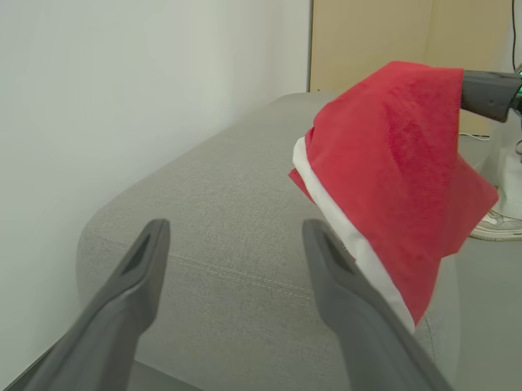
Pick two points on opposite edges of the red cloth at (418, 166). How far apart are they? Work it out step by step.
True size: about 13.4 cm
Opposite edges: (360, 81), (466, 237)
Size in pixels = sqrt((466 - 360)^2 + (237 - 81)^2) = 189 px
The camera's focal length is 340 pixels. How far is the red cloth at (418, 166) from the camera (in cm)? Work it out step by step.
Depth = focal length * true size / size in pixels = 340 * 13.4 / 189 = 24.1 cm
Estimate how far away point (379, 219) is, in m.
0.221
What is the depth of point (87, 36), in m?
0.598
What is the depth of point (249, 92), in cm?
122.9
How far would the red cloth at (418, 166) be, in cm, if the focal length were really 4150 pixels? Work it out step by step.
Depth = focal length * true size / size in pixels = 4150 * 13.4 / 189 = 294.2 cm
